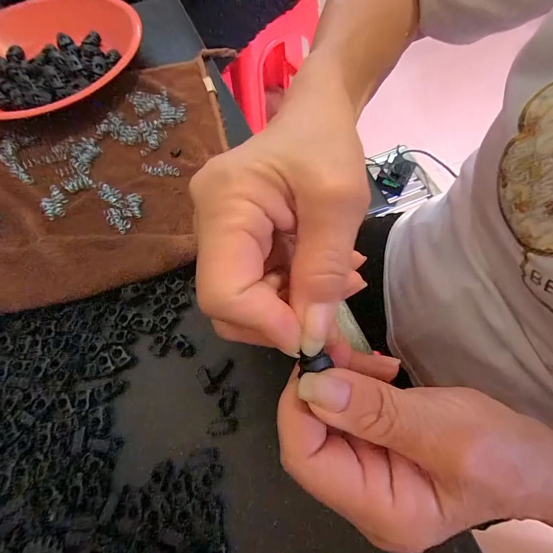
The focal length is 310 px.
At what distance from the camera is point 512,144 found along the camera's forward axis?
198mm

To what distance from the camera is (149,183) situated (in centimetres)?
25.7

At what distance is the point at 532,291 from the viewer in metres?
0.206

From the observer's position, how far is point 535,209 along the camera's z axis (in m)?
0.191

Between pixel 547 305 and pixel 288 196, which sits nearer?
pixel 288 196

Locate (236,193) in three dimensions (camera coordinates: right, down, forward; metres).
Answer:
(-0.014, -0.029, 0.107)

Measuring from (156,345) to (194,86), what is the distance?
25.3 cm

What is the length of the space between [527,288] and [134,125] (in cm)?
33.9

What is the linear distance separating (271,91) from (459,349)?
4.595ft

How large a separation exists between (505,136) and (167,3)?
0.420 metres

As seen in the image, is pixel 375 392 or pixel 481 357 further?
pixel 481 357

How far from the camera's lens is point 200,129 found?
0.280 metres

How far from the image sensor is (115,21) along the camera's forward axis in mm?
336

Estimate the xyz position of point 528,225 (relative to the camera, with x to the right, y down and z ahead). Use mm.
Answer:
(161, -33, 197)

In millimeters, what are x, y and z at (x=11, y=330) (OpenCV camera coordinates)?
(-178, 36, 206)

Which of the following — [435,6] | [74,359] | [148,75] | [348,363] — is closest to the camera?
[348,363]

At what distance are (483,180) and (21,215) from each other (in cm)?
36.3

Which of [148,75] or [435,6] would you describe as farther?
[148,75]

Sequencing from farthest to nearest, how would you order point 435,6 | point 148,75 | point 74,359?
point 148,75, point 435,6, point 74,359

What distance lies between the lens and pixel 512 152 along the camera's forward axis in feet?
0.653

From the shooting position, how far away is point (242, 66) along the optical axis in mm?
863

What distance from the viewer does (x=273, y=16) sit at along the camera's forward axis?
0.817 meters

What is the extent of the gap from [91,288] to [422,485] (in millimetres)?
210
